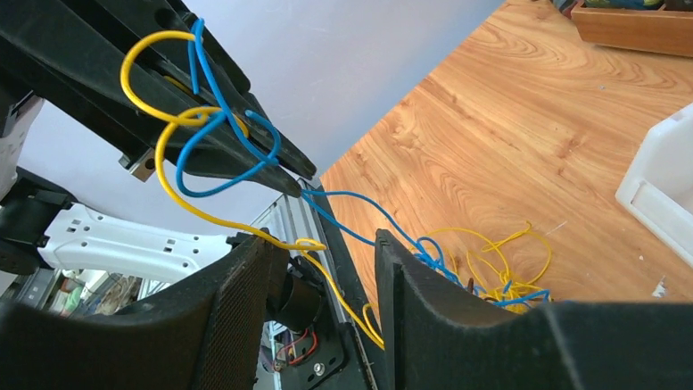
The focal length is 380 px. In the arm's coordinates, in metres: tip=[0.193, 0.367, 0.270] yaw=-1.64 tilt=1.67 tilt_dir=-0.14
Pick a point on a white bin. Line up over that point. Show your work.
White bin: pixel (670, 188)
Where the gripper would land: below the picture
Offset right in the picture ≈ 0.150 m
Offset up in the picture ≈ 0.126 m
Picture right, in the arm's axes = (cos(yaw), sin(yaw)) = (cos(-1.64), sin(-1.64)) = (-0.069, -0.998)
Picture up, in the arm's axes = (-sin(yaw), cos(yaw)) = (0.998, -0.069)
Move = offset right * picture right + offset up * picture up = 0.150 * (-0.069, -0.998) + 0.126 * (0.998, -0.069) = (0.115, -0.158) m
New position = tip + move = (0.193, 0.367) + (0.115, -0.158) = (0.308, 0.209) m
Distance to move = sqrt(0.115^2 + (-0.158)^2) = 0.195 m
Lined up to begin with (within 0.02 m)? 0.195 >= 0.02, so no
